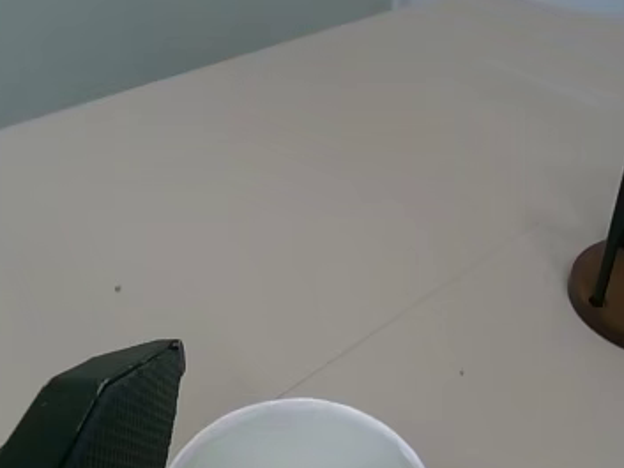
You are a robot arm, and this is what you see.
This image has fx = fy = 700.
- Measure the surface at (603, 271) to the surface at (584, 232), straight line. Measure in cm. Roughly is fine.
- 8 centimeters.
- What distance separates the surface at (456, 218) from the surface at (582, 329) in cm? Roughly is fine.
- 12 centimeters.
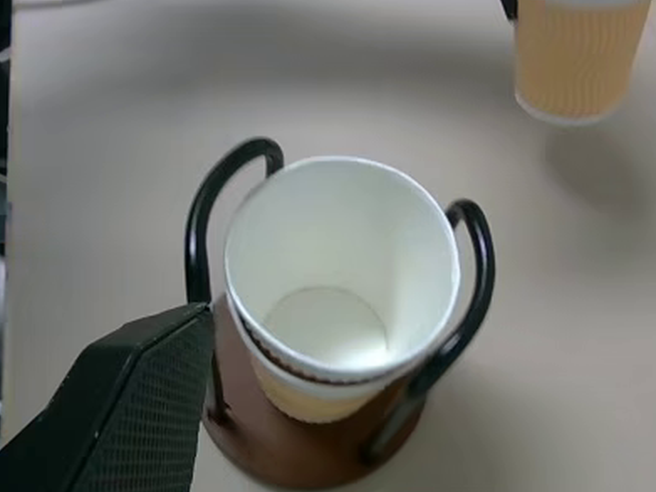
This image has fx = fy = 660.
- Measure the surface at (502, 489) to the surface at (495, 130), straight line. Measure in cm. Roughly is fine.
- 19 centimeters.
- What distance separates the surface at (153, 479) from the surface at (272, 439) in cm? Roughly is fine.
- 21 centimeters.
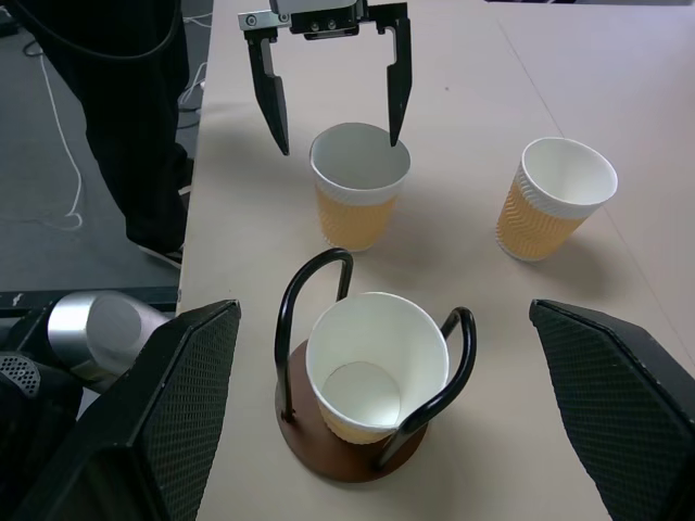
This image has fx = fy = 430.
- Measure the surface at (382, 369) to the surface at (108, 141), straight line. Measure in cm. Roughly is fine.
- 80 centimeters.
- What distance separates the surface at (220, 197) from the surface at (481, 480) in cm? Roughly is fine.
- 30 centimeters.
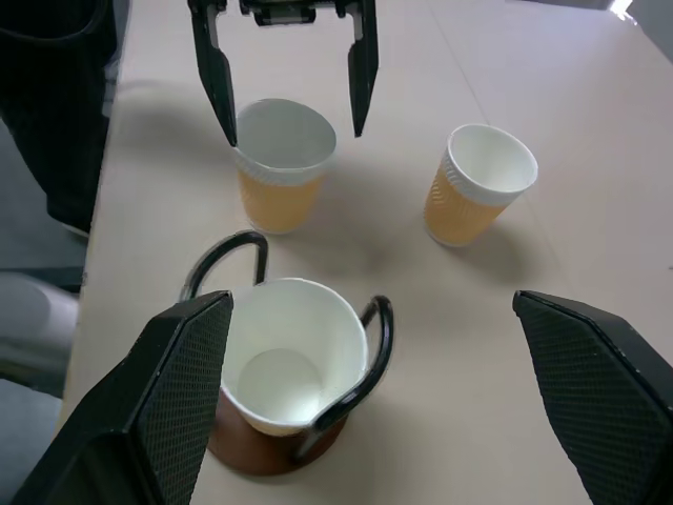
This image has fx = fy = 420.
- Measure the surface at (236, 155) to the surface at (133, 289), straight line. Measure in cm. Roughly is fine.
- 12 centimeters.
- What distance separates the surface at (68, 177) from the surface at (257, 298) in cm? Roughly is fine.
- 91 centimeters.
